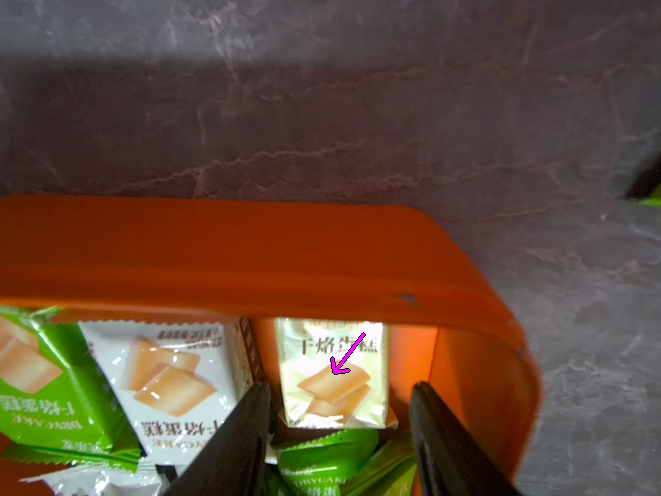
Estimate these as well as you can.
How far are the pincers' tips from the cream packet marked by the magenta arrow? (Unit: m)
0.015 m.

